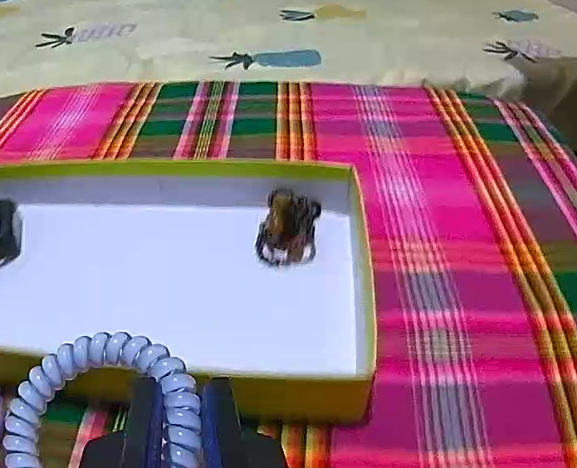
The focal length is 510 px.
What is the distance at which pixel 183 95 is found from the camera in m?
0.46

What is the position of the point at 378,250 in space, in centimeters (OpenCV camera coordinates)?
(5.2, 0.9, 29.2)

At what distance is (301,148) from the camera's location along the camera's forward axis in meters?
0.38

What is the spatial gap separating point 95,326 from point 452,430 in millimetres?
176

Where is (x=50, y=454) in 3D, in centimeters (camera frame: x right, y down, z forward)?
(-9.7, 9.3, 18.3)

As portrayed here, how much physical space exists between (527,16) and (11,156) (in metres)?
1.20

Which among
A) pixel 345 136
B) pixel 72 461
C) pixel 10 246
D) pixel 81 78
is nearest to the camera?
pixel 72 461

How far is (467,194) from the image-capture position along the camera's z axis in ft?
1.11

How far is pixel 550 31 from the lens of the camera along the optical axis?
986 millimetres

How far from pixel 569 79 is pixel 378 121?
1.942ft

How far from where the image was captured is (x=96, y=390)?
0.651 feet

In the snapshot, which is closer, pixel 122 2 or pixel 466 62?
pixel 466 62

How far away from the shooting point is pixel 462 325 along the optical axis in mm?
248

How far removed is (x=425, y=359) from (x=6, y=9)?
1.35 m

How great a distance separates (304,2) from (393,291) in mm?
945

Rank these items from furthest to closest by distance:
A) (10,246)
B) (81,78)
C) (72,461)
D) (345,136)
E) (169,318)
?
(81,78) > (345,136) > (10,246) > (169,318) > (72,461)

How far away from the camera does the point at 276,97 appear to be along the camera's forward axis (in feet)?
1.48

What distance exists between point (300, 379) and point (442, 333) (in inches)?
3.66

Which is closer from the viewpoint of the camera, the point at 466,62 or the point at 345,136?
the point at 345,136

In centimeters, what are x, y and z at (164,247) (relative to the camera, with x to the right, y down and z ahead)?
(-7.0, 0.8, 28.6)

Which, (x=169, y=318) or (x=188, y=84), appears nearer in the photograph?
(x=169, y=318)

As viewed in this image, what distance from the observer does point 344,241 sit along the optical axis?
294 millimetres

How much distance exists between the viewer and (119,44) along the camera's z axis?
84.4 cm
